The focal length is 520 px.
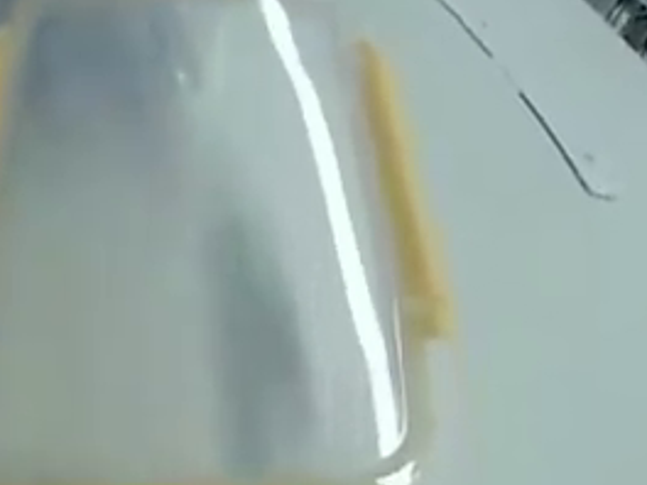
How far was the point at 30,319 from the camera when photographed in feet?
0.547

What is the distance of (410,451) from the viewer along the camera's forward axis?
205 mm

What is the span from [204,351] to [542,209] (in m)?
0.273

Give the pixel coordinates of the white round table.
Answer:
(640, 336)

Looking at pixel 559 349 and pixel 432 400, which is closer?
pixel 432 400

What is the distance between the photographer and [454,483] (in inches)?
8.09

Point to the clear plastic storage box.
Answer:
(175, 263)

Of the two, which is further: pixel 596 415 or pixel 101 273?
pixel 596 415

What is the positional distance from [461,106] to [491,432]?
0.841ft

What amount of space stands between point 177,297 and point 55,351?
0.172 ft

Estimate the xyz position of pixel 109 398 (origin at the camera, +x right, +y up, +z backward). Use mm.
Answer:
(-75, -55, -165)

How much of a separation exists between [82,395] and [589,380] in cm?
27.5

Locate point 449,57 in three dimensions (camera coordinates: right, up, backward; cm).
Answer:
(12.3, 16.8, -44.6)

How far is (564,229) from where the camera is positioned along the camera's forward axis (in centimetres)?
35.2

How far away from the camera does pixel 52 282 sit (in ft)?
0.580

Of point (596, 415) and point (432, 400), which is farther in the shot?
point (596, 415)

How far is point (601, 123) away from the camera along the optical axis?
0.514 m

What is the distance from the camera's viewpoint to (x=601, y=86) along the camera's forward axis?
59.7 centimetres

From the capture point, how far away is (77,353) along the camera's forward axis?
168mm
